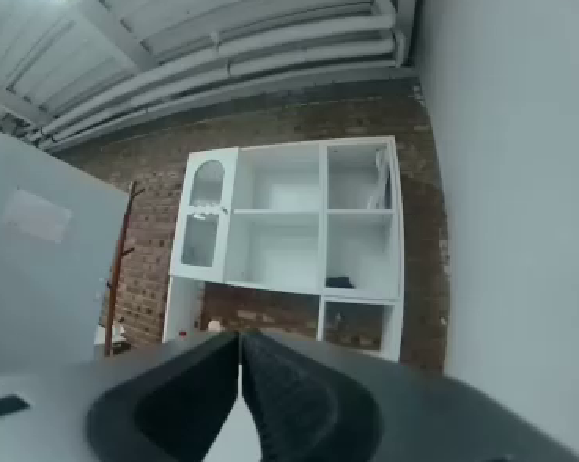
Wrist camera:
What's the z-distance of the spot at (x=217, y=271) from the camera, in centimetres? 99.2 centimetres
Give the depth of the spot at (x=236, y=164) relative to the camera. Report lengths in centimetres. 107.6 centimetres
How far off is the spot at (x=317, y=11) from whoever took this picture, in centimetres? 121.7 centimetres
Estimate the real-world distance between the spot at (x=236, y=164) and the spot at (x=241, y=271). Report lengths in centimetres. 52.7 centimetres
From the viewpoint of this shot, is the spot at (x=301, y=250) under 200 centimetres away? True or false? True
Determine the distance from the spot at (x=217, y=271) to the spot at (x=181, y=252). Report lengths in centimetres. 22.4 centimetres
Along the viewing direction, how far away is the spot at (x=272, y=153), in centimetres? 111.2 centimetres
